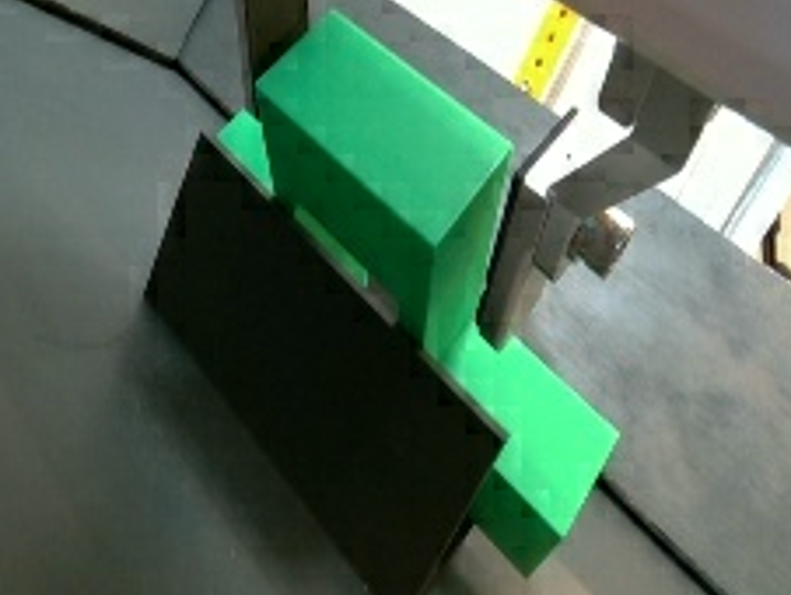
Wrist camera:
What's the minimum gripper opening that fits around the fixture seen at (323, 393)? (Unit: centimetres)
4.9
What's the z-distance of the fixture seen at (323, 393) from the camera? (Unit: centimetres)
15.7
